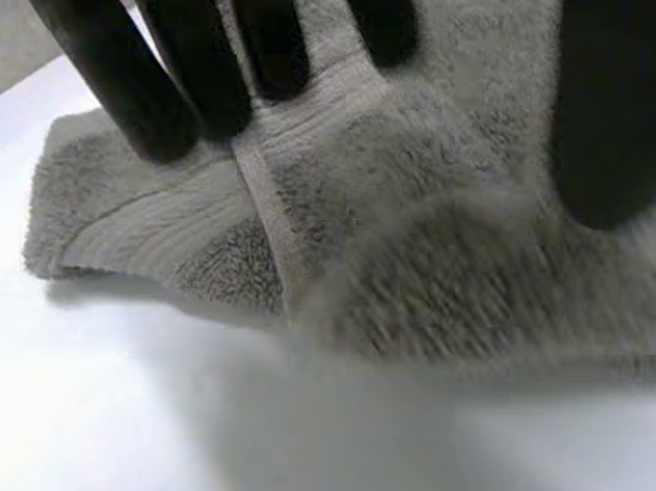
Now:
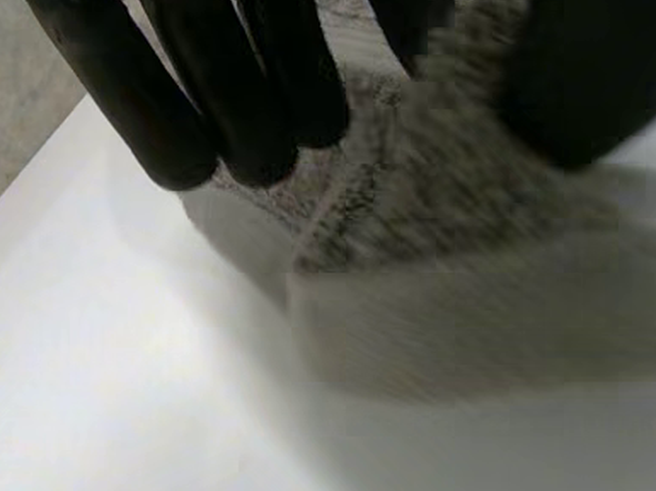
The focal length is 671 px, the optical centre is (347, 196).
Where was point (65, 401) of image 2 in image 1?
out of view
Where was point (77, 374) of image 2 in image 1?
out of view
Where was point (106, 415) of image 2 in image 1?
out of view
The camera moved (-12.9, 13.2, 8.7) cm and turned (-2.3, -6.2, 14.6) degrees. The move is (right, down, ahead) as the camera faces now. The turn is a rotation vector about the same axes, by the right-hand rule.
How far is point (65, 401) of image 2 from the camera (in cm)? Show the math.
Same point in image 1: out of view, so can't triangulate
Depth by eye: about 21.4 cm
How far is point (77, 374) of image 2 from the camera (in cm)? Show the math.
Same point in image 1: out of view, so can't triangulate
Depth by eye: about 22.1 cm
